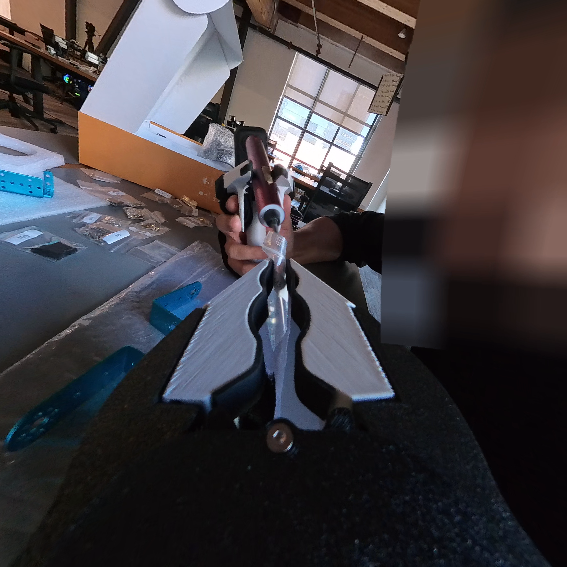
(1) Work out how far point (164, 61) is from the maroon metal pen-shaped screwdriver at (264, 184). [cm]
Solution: 37.8 cm
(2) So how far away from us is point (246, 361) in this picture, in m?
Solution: 0.073 m
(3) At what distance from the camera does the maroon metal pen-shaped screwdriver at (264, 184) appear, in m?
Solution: 0.191 m
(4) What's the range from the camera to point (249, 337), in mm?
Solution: 81 mm
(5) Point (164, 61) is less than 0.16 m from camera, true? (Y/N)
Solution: N
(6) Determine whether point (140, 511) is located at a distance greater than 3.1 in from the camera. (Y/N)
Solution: N
